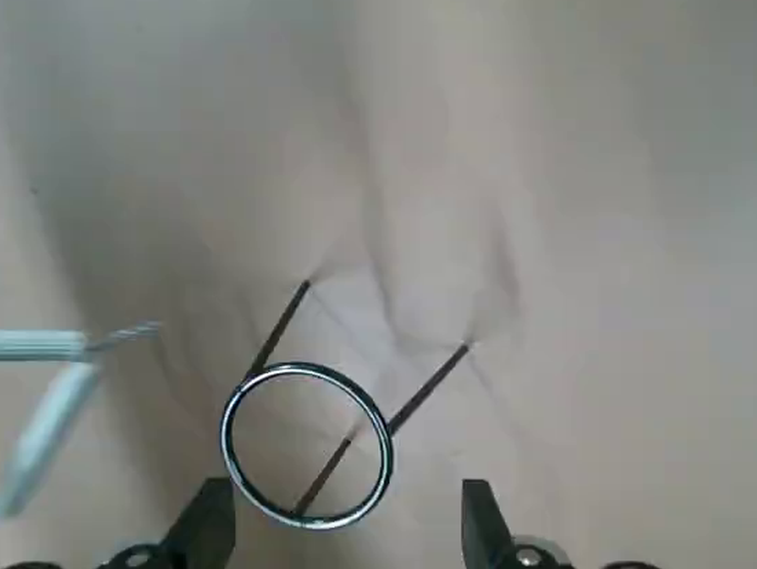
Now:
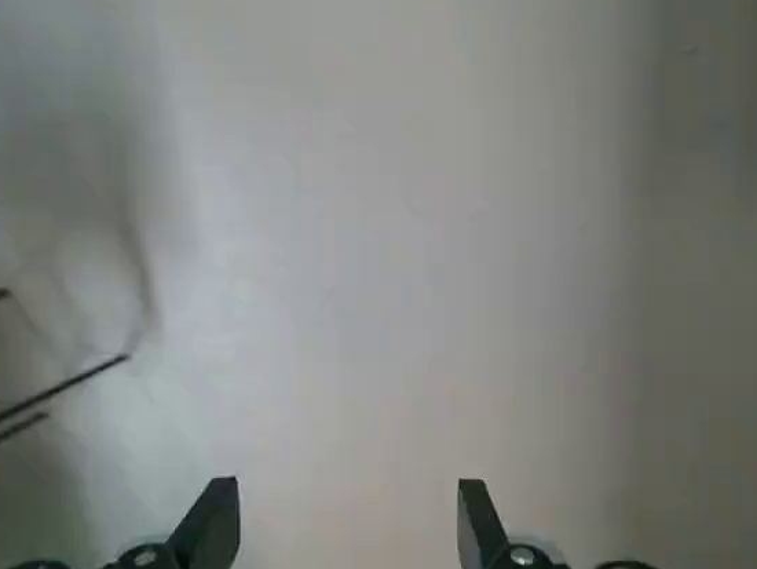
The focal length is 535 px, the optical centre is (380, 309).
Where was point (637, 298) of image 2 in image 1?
out of view
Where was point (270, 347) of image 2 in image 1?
[665, 308]
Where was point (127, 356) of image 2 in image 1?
[462, 349]
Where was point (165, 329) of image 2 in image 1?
[517, 305]
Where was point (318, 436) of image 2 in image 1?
[732, 424]
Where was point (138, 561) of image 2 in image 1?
on the gripper
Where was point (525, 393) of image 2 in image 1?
out of view
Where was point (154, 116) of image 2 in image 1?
[516, 25]
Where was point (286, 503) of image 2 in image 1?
[679, 527]
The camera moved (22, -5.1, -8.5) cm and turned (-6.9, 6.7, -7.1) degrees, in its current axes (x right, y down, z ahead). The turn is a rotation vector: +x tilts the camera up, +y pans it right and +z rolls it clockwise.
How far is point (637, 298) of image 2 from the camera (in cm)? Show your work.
Match in image 1: out of view, so can't triangulate
Depth by eye ≈ 36.7 cm
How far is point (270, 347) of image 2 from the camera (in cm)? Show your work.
Match in image 1: (665, 308)
Lens distortion: small
With the camera's turn undone = (665, 308) rotated by (6.9, -6.7, 7.1) degrees = (592, 275)
Parallax in x = 592 - 270 = 322 px
Pixels from centre = 592 - 380 = 212 px
Depth = (focal length * move right - pixels from centre * move ahead) / parallax = (535 * 22 - 212 * (-8.5)) / 322 = (11770 - (-1802)) / 322 = 13572 / 322 = 42.1 cm
